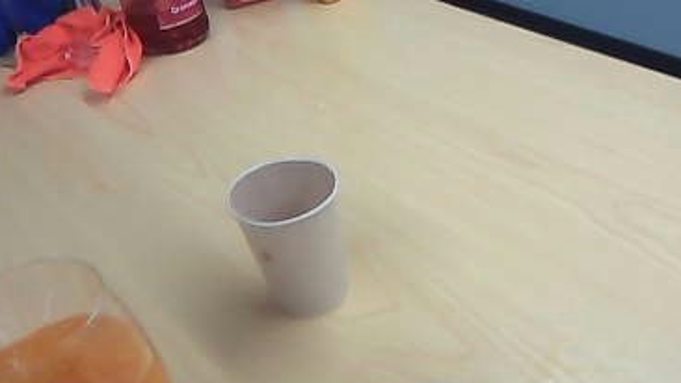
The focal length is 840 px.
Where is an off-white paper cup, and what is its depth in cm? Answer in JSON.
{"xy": [283, 201], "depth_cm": 58.6}
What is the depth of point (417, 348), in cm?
55.0
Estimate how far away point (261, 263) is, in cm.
55.7
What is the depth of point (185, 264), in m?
0.654
